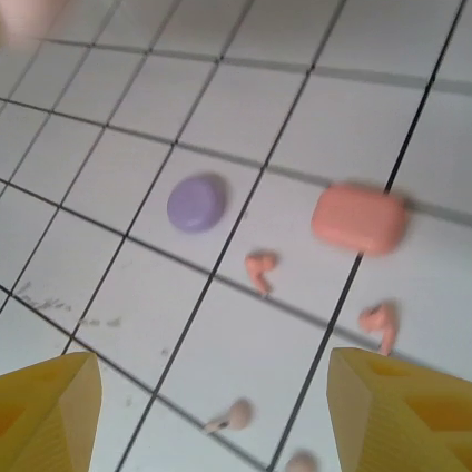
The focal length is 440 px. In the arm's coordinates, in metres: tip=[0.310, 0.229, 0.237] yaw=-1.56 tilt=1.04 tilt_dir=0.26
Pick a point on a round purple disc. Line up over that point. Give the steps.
Round purple disc: at (195, 206)
Where the gripper would land: (357, 431)
Gap right in the image ≈ -0.094 m
Gap up in the image ≈ 0.168 m
Image right, in the arm's axes = (cos(yaw), sin(yaw)) = (cos(-1.56), sin(-1.56)) = (0.011, -1.000)
Image up, in the arm's axes = (-sin(yaw), cos(yaw)) = (1.000, 0.011)
Move = gap right × image right + gap up × image up = -0.094 × (0.011, -1.000) + 0.168 × (1.000, 0.011) = (0.167, 0.096) m
Goal = tip + move = (0.310, 0.229) + (0.167, 0.096) = (0.477, 0.325) m
Length of the move = √(0.167² + 0.096²) = 0.193 m
Lined up before the move (within 0.02 m)? 0.193 ≥ 0.02, so no
